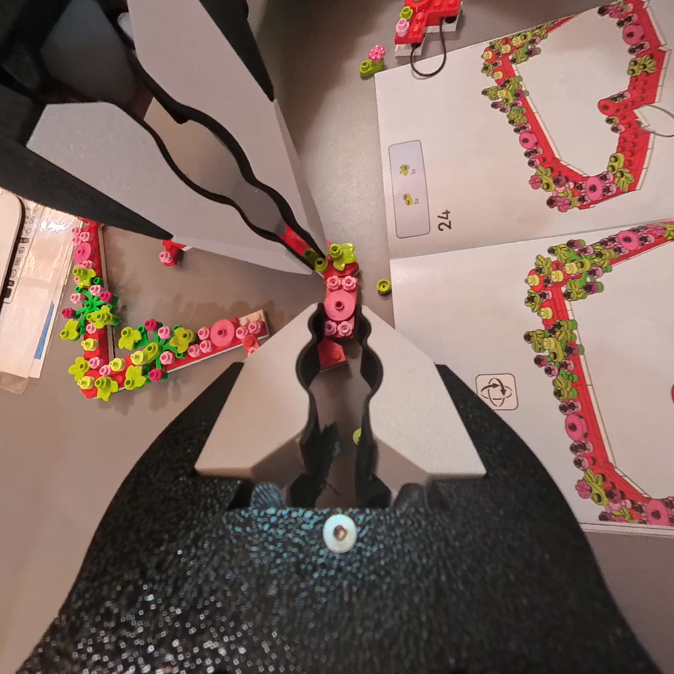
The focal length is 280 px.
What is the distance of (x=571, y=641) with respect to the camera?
3.9 centimetres

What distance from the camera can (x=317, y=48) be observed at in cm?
19.4

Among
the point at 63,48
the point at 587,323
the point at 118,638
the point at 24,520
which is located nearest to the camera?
the point at 118,638

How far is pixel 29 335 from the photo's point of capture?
216 millimetres

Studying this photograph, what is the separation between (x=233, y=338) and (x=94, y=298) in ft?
0.374

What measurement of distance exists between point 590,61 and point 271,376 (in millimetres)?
224

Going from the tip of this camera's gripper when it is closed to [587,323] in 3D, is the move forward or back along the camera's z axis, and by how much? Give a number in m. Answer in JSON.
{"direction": "back", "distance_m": 0.027}

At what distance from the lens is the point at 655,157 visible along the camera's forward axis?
0.422ft

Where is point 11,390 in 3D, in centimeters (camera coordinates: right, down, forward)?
(-24.3, 4.0, 21.1)

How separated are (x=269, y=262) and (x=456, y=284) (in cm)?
9.3

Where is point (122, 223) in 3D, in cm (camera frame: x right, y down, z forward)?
(-7.3, -3.9, 9.7)

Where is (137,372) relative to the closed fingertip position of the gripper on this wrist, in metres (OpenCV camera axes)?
(-0.117, 0.036, 0.014)

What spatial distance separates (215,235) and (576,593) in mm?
136

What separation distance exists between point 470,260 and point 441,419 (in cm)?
9.9

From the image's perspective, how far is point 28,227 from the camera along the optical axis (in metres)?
0.237

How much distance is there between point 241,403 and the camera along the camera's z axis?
80 mm

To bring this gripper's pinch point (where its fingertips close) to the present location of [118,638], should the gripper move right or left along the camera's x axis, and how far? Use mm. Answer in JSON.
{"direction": "left", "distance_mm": 30}

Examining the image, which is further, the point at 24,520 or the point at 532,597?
the point at 24,520

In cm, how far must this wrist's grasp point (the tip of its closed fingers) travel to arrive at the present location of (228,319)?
7.2

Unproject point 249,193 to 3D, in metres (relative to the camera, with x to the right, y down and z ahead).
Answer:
(-0.058, -0.095, 0.188)

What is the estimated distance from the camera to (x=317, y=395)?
153 millimetres

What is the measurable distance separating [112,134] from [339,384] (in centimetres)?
12.9

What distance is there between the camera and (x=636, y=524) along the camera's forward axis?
0.111 meters

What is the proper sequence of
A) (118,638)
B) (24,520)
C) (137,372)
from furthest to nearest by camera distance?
(24,520) → (137,372) → (118,638)

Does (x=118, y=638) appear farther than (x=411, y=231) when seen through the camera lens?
No

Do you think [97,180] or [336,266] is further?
[336,266]

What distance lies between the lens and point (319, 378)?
0.155 m
